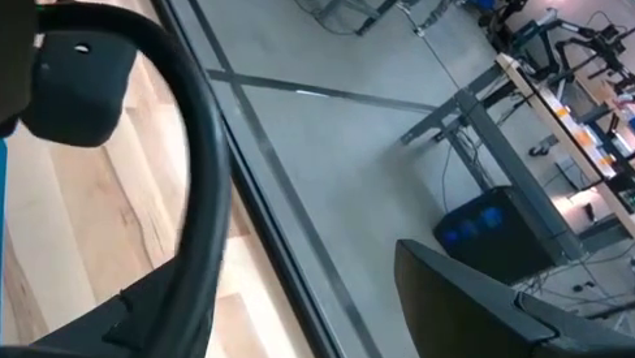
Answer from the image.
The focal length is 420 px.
Input: Which is closest to the camera between the spot at 350,168 and the spot at 297,198?
Output: Closer: the spot at 297,198
Input: Say whether the spot at 100,39 is located less than 0.1 meters from the camera that shot this.
Output: no
Input: Camera-to-spot at 351,255 range in metres?
Output: Somewhere near 2.03 meters.
Input: How far are the spot at 351,255 and the spot at 350,168 from each other in metres?
Output: They're about 0.60 meters apart.
